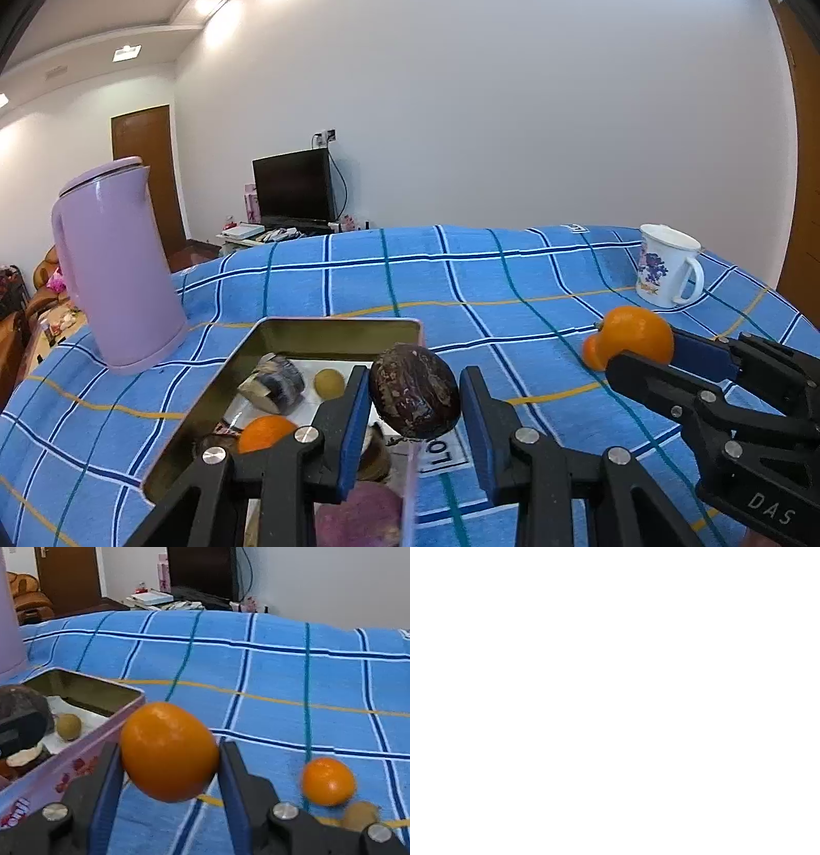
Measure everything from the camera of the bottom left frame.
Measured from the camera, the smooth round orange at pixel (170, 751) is 4.1 inches away.
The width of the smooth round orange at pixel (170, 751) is 1.5 inches.
